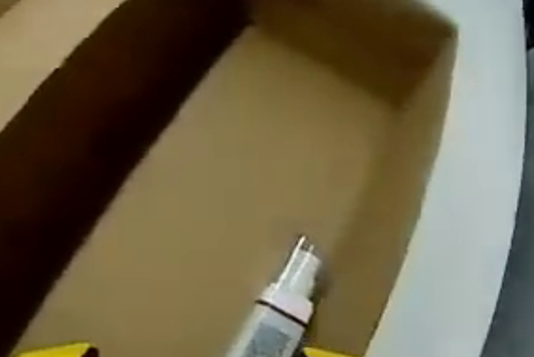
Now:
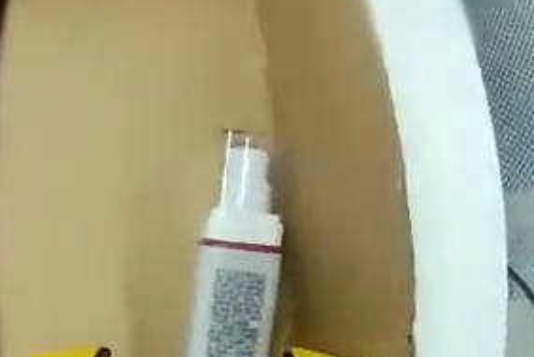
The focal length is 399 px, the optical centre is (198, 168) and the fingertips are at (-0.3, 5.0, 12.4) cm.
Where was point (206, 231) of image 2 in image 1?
[263, 295]
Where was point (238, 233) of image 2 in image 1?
[283, 304]
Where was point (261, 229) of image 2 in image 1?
[298, 307]
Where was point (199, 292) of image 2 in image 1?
[243, 333]
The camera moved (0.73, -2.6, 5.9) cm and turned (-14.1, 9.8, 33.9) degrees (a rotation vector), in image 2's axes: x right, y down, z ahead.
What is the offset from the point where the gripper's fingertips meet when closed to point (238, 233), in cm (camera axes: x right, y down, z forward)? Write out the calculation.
In image 1: (283, 304)
Lens distortion: small
Without the rotation = (283, 304) rotated by (14.1, -9.8, -33.9) degrees = (245, 158)
Shift in y = 158 - 233 = -75 px
Pixels from centre = 158 - 168 = -10 px
Depth = (focal length * move down - pixels from centre * move ahead) / shift = (399 * (-2.6) - (-10) * 5.9) / (-75) = (-1037.4 - (-59)) / (-75) = -978.4 / (-75) = 13.0 cm
Right of the camera = (x - centre x) * depth / focal length = (238 - 198) * 13.0 / 399 = 1.3 cm
Down from the camera = (y - centre y) * depth / focal length = (233 - 168) * 13.0 / 399 = 2.1 cm
From the fingertips = (right, down, depth) - fingertips = (1.3, 2.1, 13.0) - (-0.3, 5.0, 12.4) = (1.6, -2.9, 0.6) cm
Would closing now pinch that exact spot? no
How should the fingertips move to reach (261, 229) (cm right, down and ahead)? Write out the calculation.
In image 1: (298, 307)
Lens distortion: large, but it has little effect on this depth
Without the rotation = (298, 307) rotated by (14.1, -9.8, -33.9) degrees = (257, 152)
Shift in y = 152 - 229 = -77 px
Pixels from centre = 152 - 168 = -16 px
Depth = (focal length * move down - pixels from centre * move ahead) / shift = (399 * (-2.6) - (-16) * 5.9) / (-77) = (-1037.4 - (-94.4)) / (-77) = -943 / (-77) = 12.2 cm
Right of the camera = (x - centre x) * depth / focal length = (261 - 198) * 12.2 / 399 = 1.9 cm
Down from the camera = (y - centre y) * depth / focal length = (229 - 168) * 12.2 / 399 = 1.9 cm
From the fingertips = (right, down, depth) - fingertips = (1.9, 1.9, 12.2) - (-0.3, 5.0, 12.4) = (2.2, -3.1, -0.2) cm
Would closing now pinch that exact spot? no
